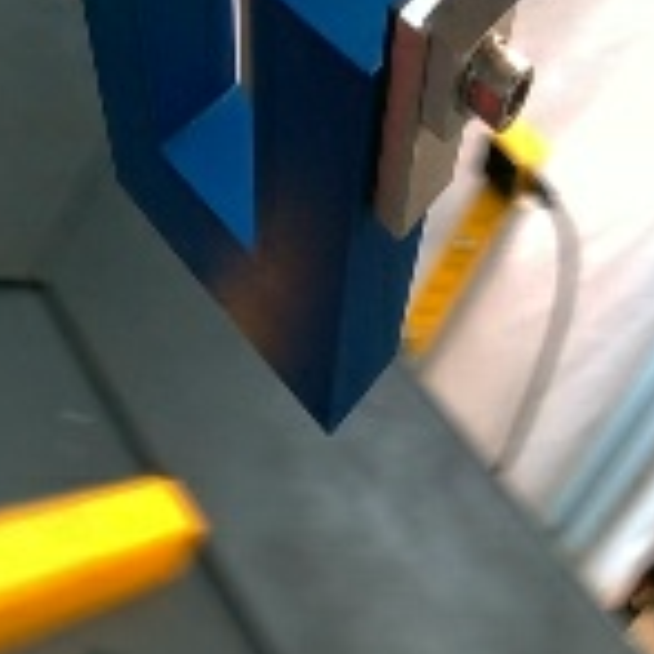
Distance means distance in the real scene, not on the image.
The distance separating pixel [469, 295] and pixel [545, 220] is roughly 8.2cm.
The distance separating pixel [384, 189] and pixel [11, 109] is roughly 51.9cm.
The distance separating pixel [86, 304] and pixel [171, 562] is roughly 20.3cm.
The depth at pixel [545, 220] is 60.6cm.
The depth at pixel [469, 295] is 63.4cm.
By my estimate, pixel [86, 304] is 58.9cm from the camera.
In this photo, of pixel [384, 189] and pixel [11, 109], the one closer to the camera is pixel [384, 189].
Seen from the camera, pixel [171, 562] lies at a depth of 47.3cm.
